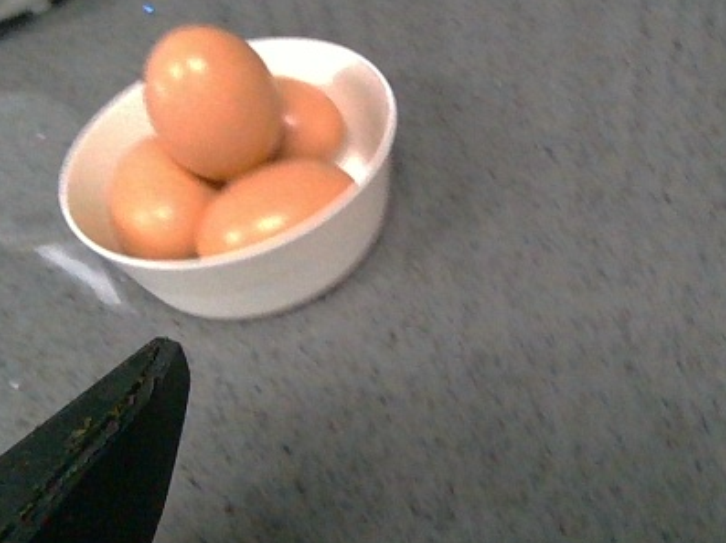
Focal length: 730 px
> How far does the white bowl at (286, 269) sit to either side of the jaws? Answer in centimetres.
4.7 cm to the left
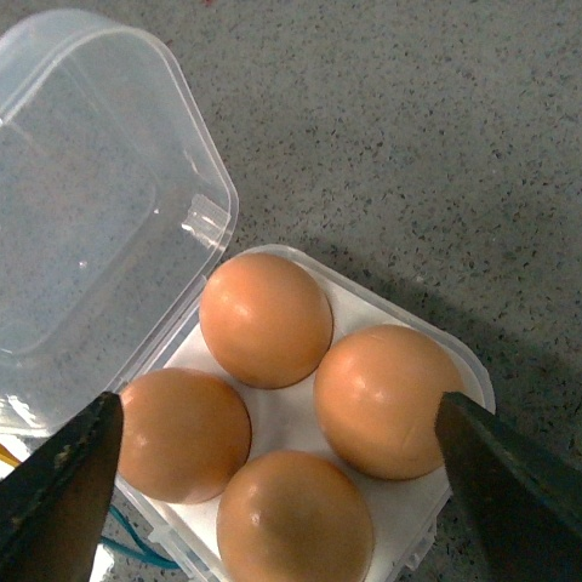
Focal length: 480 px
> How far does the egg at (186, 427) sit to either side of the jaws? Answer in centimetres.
2.1 cm to the left
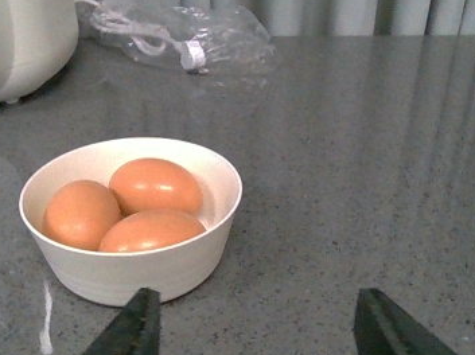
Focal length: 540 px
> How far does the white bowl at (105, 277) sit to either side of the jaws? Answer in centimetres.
5.6 cm to the left
